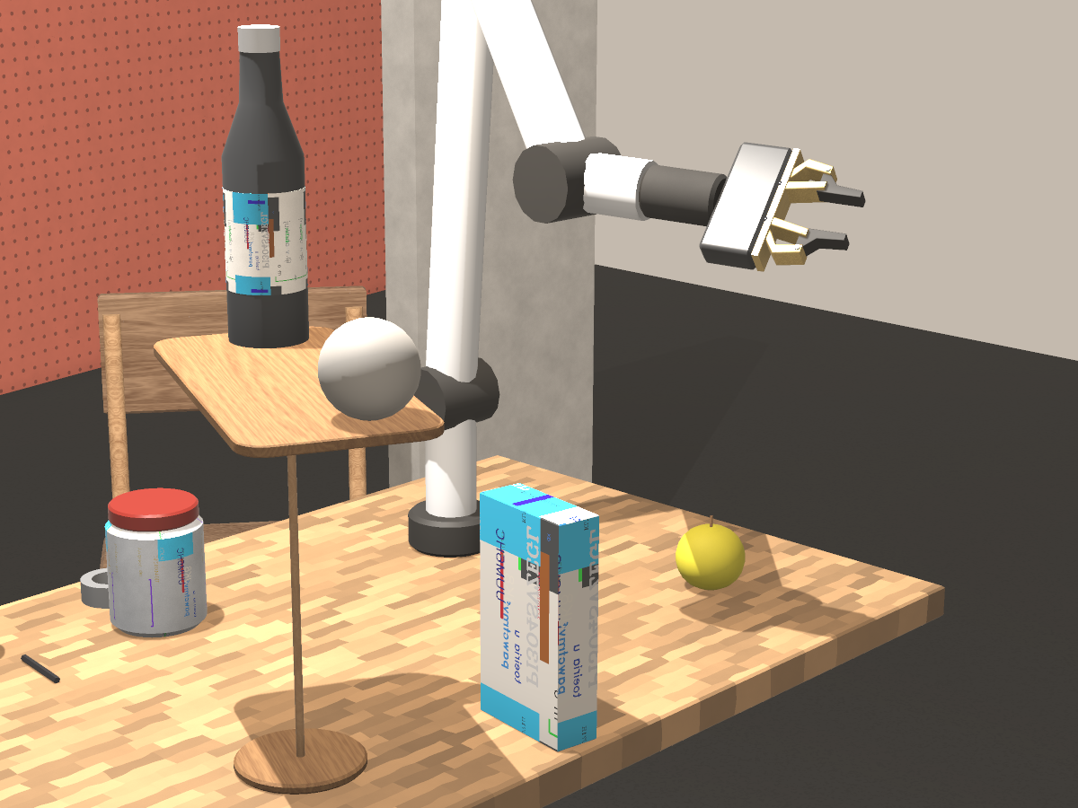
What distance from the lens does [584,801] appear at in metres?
3.47

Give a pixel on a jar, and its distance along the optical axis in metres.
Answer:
(155, 562), 1.744 metres

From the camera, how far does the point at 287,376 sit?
146.2 centimetres

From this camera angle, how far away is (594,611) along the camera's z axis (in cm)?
154.8

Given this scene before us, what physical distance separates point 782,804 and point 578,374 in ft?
3.17

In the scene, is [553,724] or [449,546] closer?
[553,724]

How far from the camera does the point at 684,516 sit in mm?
2075

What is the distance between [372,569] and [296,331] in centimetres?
43.6

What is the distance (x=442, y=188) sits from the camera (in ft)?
6.14

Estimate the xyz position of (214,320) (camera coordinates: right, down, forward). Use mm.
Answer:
(-513, -131, 3308)

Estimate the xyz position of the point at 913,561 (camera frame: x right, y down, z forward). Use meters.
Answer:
(0.820, 0.345, 4.582)

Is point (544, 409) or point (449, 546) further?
point (544, 409)

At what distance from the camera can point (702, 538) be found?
1.86 metres

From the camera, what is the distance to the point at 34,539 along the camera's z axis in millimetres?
4701

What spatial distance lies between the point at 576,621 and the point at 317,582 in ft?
1.39

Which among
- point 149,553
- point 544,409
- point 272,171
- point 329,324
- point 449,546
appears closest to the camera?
point 272,171

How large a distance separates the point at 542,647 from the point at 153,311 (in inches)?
73.69

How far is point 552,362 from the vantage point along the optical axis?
155.71 inches
